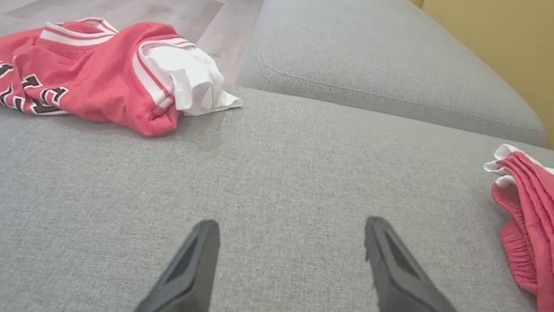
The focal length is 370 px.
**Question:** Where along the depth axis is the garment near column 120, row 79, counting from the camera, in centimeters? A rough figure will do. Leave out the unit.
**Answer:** 32

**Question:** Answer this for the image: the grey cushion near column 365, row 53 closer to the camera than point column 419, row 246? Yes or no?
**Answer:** No.

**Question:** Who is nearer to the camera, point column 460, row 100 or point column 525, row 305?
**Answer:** point column 525, row 305

